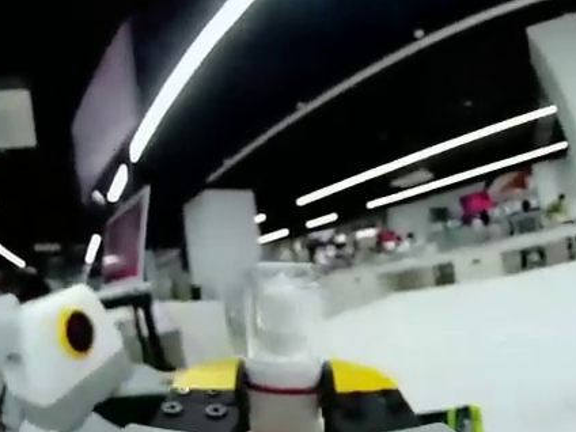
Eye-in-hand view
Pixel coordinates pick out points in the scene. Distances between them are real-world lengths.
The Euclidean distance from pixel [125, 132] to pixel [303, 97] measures 291.4 cm.
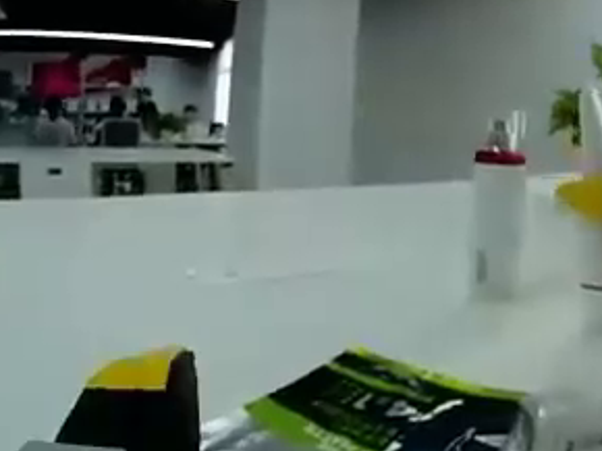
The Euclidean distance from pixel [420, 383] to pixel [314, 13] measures 286.5 cm.
